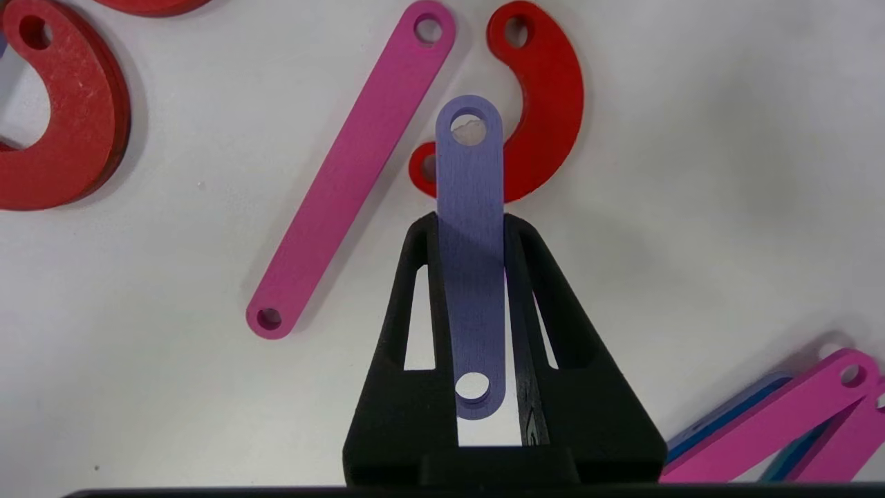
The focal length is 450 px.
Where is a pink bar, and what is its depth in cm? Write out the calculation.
Position in the image: (352, 173)
Opposite edges: (325, 156), (376, 183)
Apparent size = √((376 - 325)² + (183 - 156)²) = 58 px
Actual size ≈ 1.9 cm
Depth = focal length · actual size / apparent size = 450 · 1.9 / 58 = 14.7 cm
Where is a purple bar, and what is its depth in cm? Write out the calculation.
Position in the image: (471, 235)
Opposite edges: (468, 95), (473, 420)
Apparent size = √((473 - 468)² + (420 - 95)²) = 325 px
Actual size ≈ 9.2 cm
Depth = focal length · actual size / apparent size = 450 · 9.2 / 325 = 12.7 cm
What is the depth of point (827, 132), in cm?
15.8
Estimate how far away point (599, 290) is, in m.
0.169
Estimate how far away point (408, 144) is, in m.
0.155
